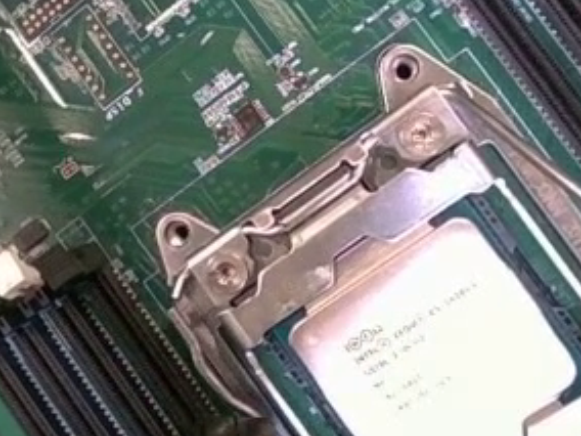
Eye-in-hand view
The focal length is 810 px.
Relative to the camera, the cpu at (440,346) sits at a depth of 15.7 centimeters.
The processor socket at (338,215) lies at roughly 15.9 centimeters from the camera.
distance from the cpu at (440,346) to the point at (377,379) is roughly 1.3 centimeters
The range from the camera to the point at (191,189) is 16.6 centimeters.
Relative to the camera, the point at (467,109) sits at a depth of 15.8 centimeters.
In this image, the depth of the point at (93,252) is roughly 16.6 centimeters.
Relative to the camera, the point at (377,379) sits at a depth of 15.8 centimeters.
